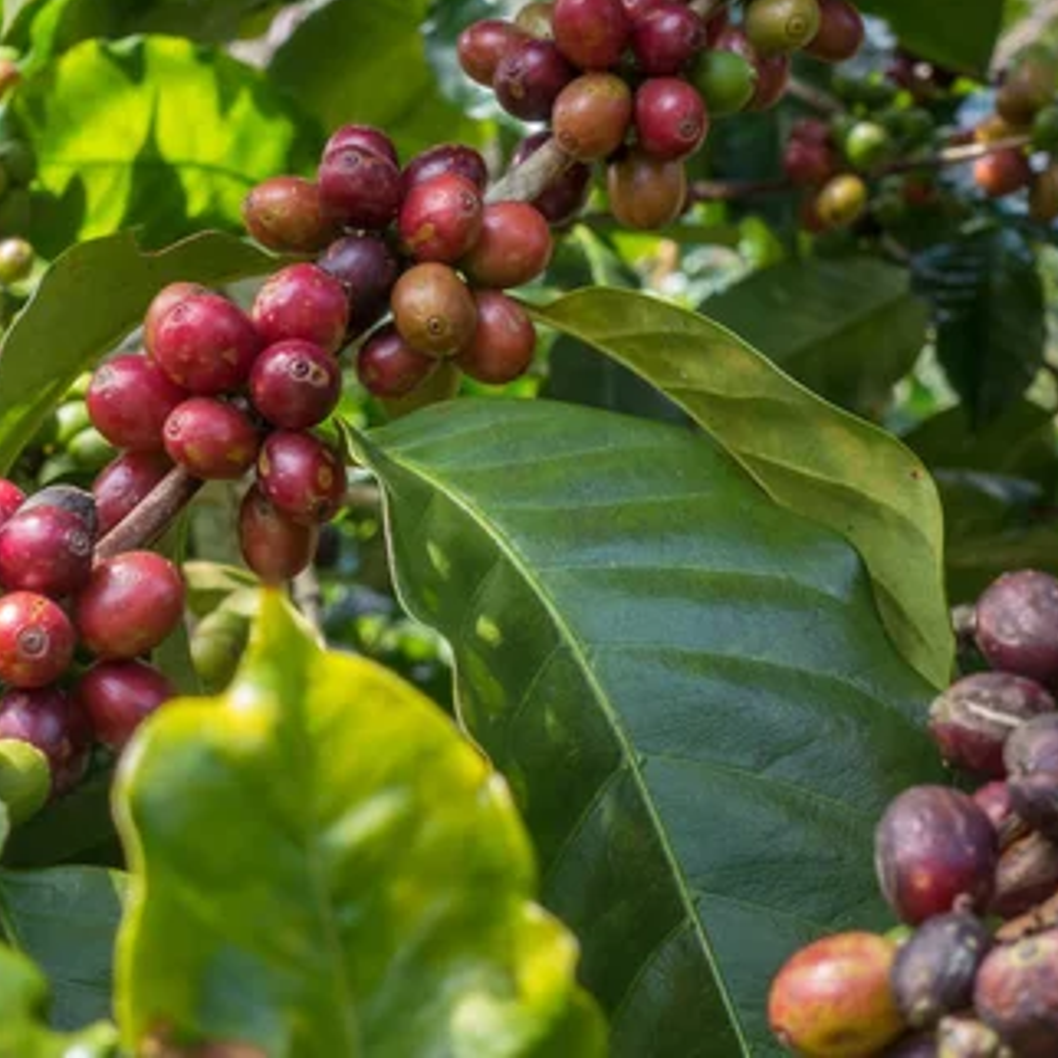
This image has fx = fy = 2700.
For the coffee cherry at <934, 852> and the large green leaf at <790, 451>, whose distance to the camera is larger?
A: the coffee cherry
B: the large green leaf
B: the large green leaf

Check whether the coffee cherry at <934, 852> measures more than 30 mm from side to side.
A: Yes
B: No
B: No

